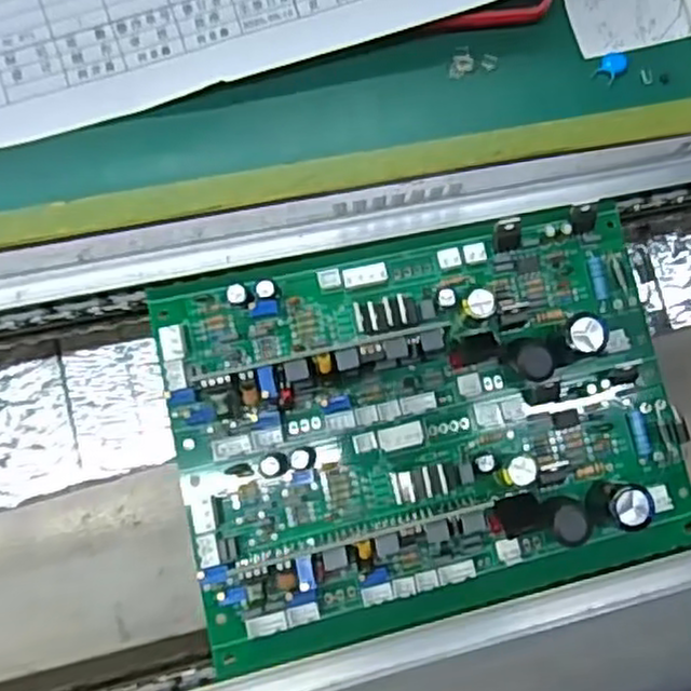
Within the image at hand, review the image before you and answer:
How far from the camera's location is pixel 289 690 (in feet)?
0.868

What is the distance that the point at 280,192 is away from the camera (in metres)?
0.274

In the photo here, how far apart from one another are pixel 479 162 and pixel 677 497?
145 millimetres

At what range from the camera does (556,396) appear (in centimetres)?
26.9

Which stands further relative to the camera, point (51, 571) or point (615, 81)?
point (51, 571)

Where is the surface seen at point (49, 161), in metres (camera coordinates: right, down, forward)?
(-0.099, -0.065, 0.285)

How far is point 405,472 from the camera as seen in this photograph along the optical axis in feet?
0.914

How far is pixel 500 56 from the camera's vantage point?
0.937ft

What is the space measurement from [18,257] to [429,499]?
6.42 inches

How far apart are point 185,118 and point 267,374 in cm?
10.1

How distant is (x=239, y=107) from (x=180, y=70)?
0.94 inches

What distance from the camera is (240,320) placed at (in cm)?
28.7

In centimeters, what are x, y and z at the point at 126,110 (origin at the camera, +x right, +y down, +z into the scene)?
(-7.5, -8.4, 28.6)

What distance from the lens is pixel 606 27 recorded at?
286 mm

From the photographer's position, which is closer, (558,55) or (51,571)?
(558,55)

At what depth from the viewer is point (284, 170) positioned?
0.277 meters

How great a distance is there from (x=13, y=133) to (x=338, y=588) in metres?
0.194

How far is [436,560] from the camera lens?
0.270 metres

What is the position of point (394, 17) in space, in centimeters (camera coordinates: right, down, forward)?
(1.9, -12.1, 27.7)

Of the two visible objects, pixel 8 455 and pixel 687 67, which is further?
pixel 8 455

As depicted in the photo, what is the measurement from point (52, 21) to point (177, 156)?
2.57 inches
